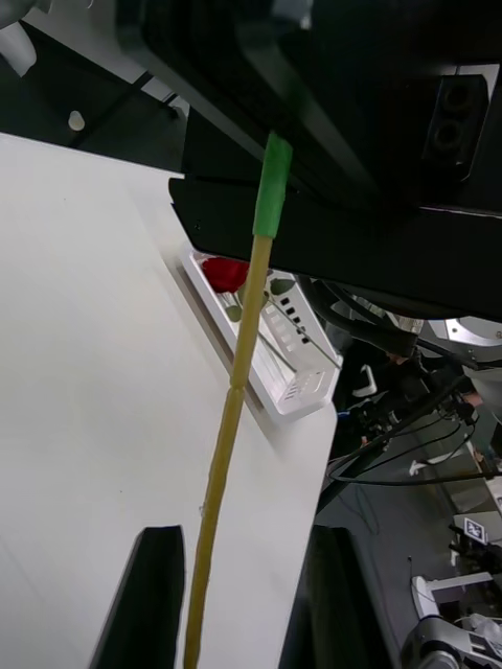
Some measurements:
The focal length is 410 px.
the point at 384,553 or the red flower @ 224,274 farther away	the point at 384,553
